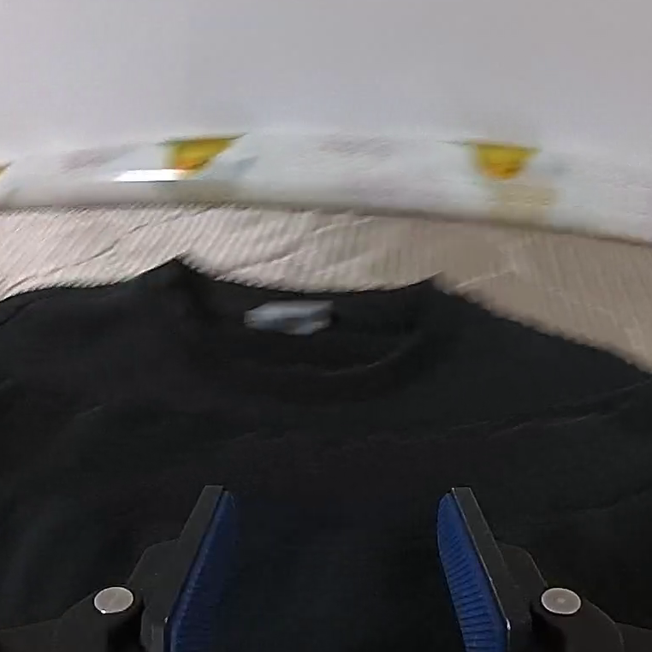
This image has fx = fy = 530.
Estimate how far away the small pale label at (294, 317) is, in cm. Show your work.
True span ≈ 4.9 cm
Endpoints: (244, 317), (333, 317)
Span in pixels = 333 - 244 = 89 px
Distance = focal length * true span / span in pixels = 530 * 4.9 / 89 = 29.2 cm
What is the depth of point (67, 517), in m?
0.203
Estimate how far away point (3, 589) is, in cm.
17.2
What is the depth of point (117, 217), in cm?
41.3
